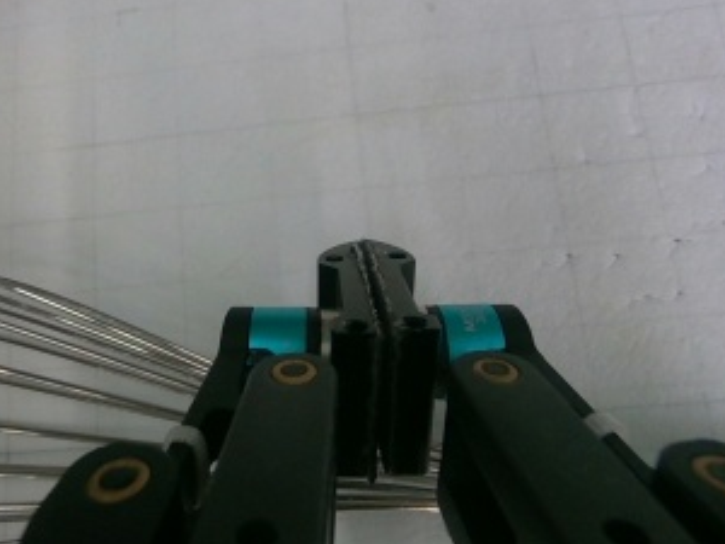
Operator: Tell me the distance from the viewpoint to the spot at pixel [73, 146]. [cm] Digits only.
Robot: 13.2
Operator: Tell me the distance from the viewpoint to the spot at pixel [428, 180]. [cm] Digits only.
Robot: 13.1
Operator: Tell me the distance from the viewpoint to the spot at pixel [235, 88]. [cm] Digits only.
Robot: 13.5
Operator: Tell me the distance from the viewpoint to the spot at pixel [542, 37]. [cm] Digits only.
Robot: 13.7
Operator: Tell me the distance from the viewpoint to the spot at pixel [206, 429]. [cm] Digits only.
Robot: 6.5
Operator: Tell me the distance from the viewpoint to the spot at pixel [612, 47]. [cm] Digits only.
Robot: 13.7
